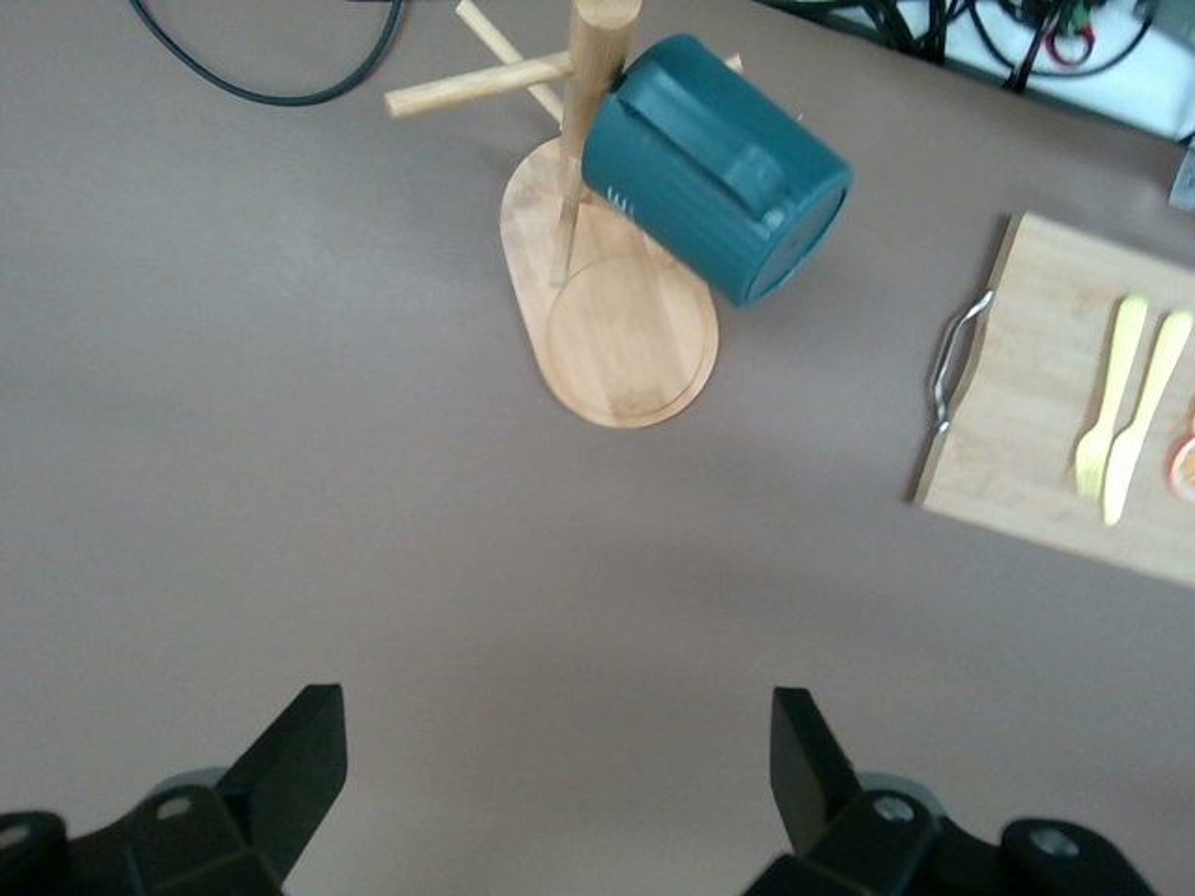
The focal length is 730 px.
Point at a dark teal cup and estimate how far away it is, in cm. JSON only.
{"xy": [719, 167], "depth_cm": 27.2}
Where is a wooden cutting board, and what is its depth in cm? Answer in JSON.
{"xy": [1020, 432], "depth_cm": 57.0}
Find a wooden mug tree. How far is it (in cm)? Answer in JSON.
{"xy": [617, 325], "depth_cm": 53.9}
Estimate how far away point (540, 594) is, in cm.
56.9
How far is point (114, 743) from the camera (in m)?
0.55
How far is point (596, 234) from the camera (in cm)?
52.8
